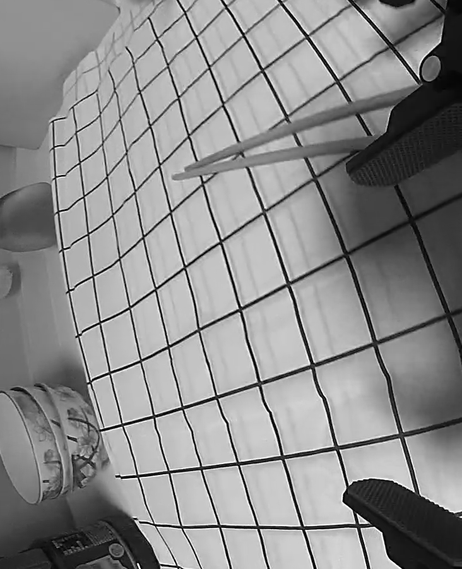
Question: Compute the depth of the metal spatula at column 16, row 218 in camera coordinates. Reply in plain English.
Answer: The z-distance from the camera to the metal spatula at column 16, row 218 is 40.2 cm.

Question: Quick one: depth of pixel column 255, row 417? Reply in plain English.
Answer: Pixel column 255, row 417 lies at roughly 23.0 cm from the camera.

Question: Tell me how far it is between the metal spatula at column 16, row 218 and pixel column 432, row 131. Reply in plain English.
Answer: From the metal spatula at column 16, row 218 to pixel column 432, row 131 it is 44.3 cm.

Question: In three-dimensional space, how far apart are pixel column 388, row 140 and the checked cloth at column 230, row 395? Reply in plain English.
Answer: The checked cloth at column 230, row 395 lies at a distance from pixel column 388, row 140 of about 19.3 cm.

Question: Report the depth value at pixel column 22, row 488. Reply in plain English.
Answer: From where the picture was taken, pixel column 22, row 488 is about 31.6 cm away.

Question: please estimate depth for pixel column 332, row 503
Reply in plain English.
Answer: The camera sees pixel column 332, row 503 at a depth of 18.7 cm.

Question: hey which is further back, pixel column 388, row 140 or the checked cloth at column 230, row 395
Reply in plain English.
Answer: Between the checked cloth at column 230, row 395 and pixel column 388, row 140, the one that lies farther from the camera is the checked cloth at column 230, row 395.

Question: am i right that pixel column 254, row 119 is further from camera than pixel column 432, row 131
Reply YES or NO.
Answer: YES.

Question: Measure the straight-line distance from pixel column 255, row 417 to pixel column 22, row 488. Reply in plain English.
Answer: The real-world distance between pixel column 255, row 417 and pixel column 22, row 488 is approximately 27.6 cm.

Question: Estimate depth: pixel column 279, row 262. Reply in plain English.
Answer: The camera is separated from pixel column 279, row 262 by 22.3 cm.

